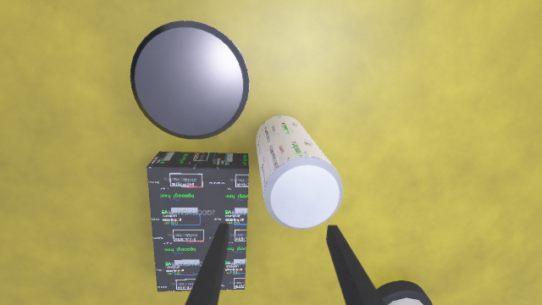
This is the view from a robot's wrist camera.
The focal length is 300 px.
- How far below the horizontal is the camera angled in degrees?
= 70
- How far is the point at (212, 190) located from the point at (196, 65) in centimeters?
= 13.3
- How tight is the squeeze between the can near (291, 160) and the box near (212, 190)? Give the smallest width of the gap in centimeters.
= 1.1
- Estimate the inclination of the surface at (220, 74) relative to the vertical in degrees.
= 90
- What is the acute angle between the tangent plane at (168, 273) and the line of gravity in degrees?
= 90
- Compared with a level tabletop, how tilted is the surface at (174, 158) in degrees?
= 90
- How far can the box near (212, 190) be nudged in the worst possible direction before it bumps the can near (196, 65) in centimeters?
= 4.5
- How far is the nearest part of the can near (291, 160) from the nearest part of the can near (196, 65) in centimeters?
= 3.5
